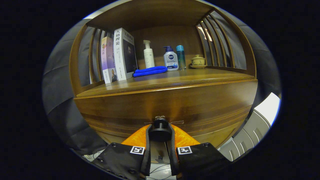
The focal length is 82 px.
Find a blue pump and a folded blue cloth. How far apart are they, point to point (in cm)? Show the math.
Blue pump: at (170, 59), depth: about 33.1 cm
Folded blue cloth: at (149, 71), depth: about 30.6 cm
Difference in the image plane: about 11.0 cm
Depth difference = 33.1 - 30.6 = 2.5 cm
Total distance = sqrt(difference in the image plane^2 + depth difference^2) = sqrt(11.0^2 + 2.5^2) = 11.3 cm
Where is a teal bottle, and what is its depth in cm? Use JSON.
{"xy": [180, 56], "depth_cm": 33.9}
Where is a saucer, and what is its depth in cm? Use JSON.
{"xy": [198, 66], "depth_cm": 34.9}
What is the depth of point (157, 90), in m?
0.125
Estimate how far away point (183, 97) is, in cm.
12.6
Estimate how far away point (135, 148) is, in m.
0.062
